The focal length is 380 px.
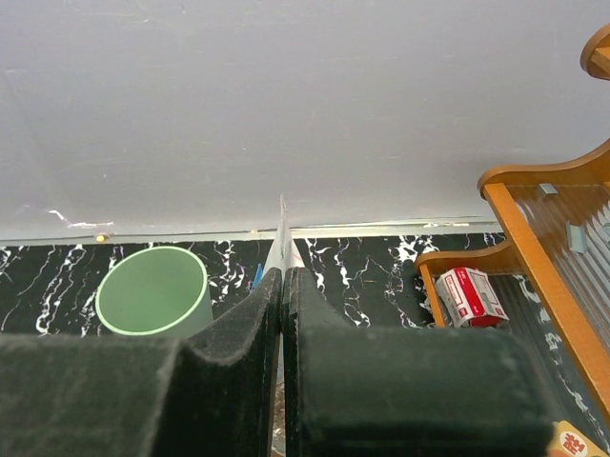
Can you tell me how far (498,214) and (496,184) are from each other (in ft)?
0.134

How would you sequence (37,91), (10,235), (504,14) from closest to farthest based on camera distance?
(504,14)
(37,91)
(10,235)

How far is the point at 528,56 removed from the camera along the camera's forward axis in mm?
423

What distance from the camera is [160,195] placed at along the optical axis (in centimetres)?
53.1

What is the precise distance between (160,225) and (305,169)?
235mm

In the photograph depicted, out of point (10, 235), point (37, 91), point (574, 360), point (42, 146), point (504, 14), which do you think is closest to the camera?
point (574, 360)

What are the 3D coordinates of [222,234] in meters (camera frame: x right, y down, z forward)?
(-0.123, 0.004, 0.554)

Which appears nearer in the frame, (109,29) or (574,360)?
(574,360)

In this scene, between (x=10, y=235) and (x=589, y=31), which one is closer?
(x=589, y=31)

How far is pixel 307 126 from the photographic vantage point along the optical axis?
0.471 meters

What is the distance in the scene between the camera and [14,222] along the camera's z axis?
0.548 meters

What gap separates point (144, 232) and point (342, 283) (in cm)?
30.3

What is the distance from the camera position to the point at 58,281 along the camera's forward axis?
49.5cm

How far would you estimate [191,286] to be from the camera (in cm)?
34.7

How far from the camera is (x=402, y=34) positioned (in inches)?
15.78

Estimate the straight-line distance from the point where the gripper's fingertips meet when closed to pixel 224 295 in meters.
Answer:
0.350

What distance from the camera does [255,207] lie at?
55.4 centimetres

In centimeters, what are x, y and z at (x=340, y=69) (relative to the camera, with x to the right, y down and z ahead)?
(4.0, -18.5, 42.4)

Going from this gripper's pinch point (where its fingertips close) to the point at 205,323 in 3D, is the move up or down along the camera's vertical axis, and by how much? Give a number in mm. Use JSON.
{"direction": "down", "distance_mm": 60}

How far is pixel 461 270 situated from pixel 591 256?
0.147 meters

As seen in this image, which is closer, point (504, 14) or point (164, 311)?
point (164, 311)

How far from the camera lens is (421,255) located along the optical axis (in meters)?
0.477

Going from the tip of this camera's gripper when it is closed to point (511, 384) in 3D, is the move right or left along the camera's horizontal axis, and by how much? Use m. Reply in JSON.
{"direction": "right", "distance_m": 0.026}

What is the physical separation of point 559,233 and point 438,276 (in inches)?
6.50

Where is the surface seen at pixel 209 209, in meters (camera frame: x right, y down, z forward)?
(-0.142, -0.033, 0.552)

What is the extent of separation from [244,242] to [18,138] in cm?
31.0

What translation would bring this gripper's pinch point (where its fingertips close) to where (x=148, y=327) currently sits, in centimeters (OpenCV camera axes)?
(-14.2, 7.4, 20.6)
